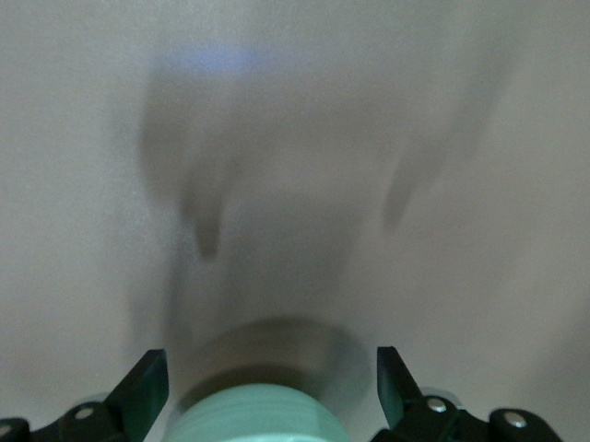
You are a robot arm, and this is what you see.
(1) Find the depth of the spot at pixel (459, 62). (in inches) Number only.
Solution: 6.4
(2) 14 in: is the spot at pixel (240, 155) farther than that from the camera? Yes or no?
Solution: no
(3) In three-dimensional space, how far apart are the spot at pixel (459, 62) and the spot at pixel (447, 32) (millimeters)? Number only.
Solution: 14
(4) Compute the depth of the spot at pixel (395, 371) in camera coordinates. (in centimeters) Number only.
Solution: 12.6
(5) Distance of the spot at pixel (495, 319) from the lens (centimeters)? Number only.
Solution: 24.0
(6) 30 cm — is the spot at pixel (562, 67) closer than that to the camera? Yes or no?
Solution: yes
